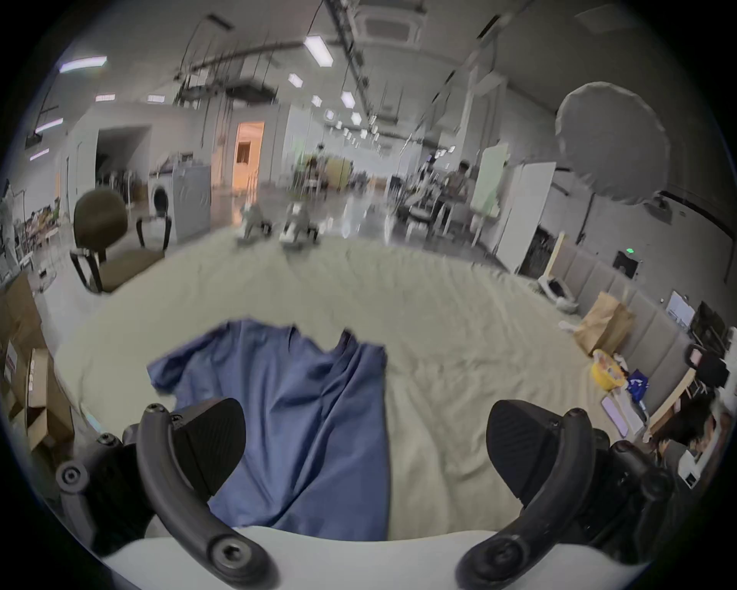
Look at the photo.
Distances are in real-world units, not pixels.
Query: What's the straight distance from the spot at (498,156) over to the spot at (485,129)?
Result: Approximately 2320 mm
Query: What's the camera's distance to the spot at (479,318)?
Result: Approximately 632 mm
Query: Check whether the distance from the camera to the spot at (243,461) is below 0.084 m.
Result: No
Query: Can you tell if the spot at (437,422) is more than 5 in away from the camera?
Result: Yes
